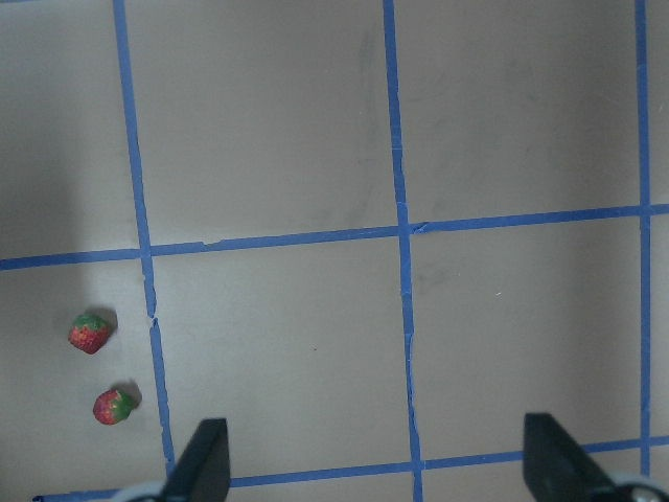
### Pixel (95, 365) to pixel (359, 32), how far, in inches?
around 15.6 in

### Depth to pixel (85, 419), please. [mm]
around 468 mm

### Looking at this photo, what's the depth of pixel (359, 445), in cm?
around 48.1 cm

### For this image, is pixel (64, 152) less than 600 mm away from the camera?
yes

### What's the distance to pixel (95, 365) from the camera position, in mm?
around 463 mm

